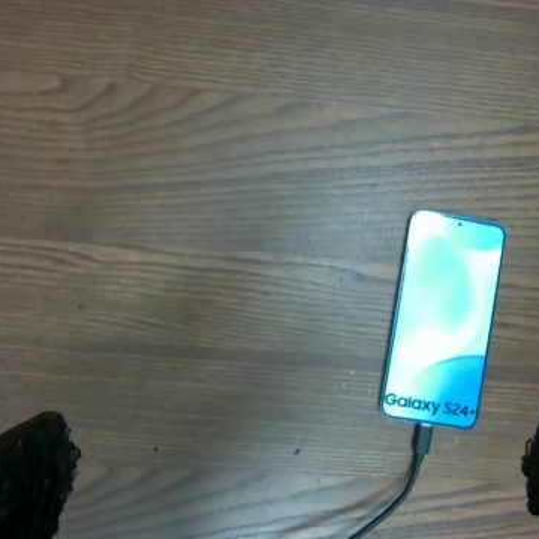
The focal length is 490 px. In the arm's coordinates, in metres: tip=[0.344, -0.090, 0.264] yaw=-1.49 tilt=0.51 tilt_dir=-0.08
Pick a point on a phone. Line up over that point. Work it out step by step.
Phone: pixel (436, 361)
Spot straight below the gripper: (274, 332)
Offset right in the picture ~ 0.122 m
Offset up in the picture ~ -0.021 m
Picture right, in the arm's axes = (cos(yaw), sin(yaw)) = (cos(-1.49), sin(-1.49)) = (0.081, -0.997)
Picture up, in the arm's axes = (-sin(yaw), cos(yaw)) = (0.997, 0.081)
Move = offset right * picture right + offset up * picture up = 0.122 * (0.081, -0.997) + (-0.021) * (0.997, 0.081) = (-0.011, -0.123) m
Target = tip + move = (0.344, -0.090) + (-0.011, -0.123) = (0.333, -0.213) m
Distance to move = sqrt((-0.011)**2 + (-0.123)**2) = 0.123 m
Lined up before the move (within 0.02 m)? 0.123 >= 0.02, so no
